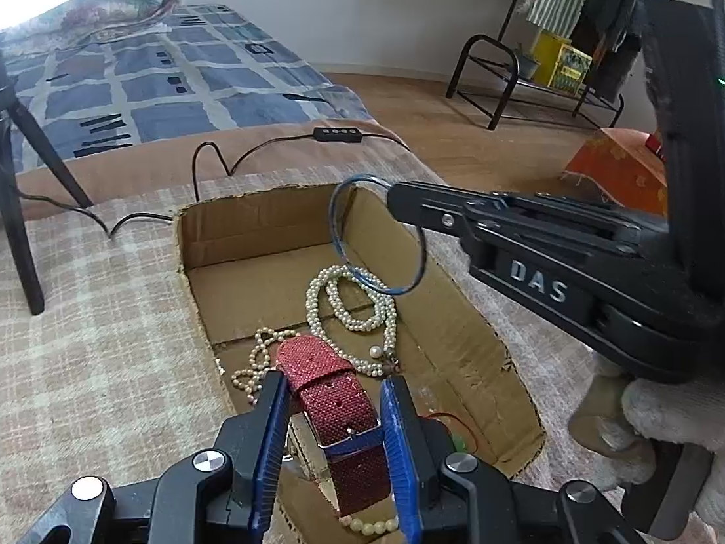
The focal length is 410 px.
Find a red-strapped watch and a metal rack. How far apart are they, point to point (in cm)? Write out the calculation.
Red-strapped watch: at (322, 379), depth ≈ 11.8 cm
Metal rack: at (511, 80), depth ≈ 145.6 cm
Offset across the image ≈ 118.4 cm
Depth offset = 145.6 - 11.8 = 133.8 cm
Distance = √(offset across the image² + depth offset²) = √(118.4² + 133.8²) = 178.7 cm
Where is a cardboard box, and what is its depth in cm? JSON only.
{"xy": [252, 252], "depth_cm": 33.8}
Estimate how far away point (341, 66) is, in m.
1.663
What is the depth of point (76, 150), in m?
0.431
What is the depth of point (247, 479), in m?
0.075
